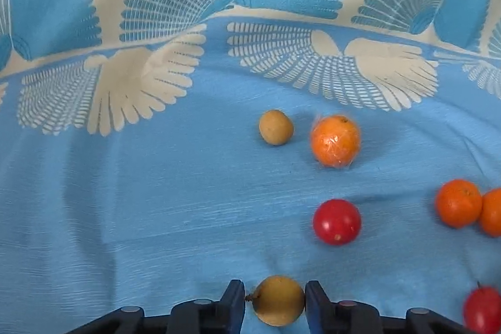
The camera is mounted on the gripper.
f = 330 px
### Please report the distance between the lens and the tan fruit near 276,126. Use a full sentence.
The depth of the tan fruit near 276,126 is 24.8 centimeters.

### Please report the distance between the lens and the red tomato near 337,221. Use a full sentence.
The depth of the red tomato near 337,221 is 19.6 centimeters.

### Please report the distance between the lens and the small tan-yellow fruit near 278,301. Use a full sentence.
The depth of the small tan-yellow fruit near 278,301 is 14.0 centimeters.

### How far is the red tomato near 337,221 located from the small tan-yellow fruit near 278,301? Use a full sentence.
Between the red tomato near 337,221 and the small tan-yellow fruit near 278,301, the distance is 7.4 centimeters.

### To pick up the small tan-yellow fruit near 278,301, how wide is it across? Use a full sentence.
In reality, the small tan-yellow fruit near 278,301 is 2.4 centimeters wide.

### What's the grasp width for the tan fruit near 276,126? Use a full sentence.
The span of the tan fruit near 276,126 from edge to edge is 2.6 centimeters.

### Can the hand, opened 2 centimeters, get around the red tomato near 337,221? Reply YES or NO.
NO

